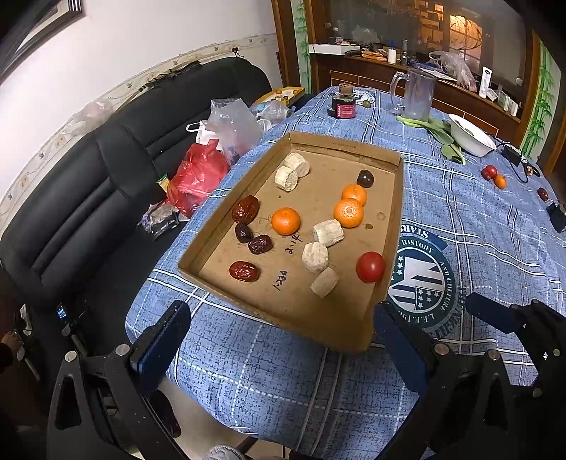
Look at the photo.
**Hey, how wide's the orange fruit at (348, 211)? (in millimeters) A rough figure will do. Number only.**
36

**Work out which of the orange fruit at (348, 211) and the cardboard box at (339, 320) is closer to the camera.**
cardboard box

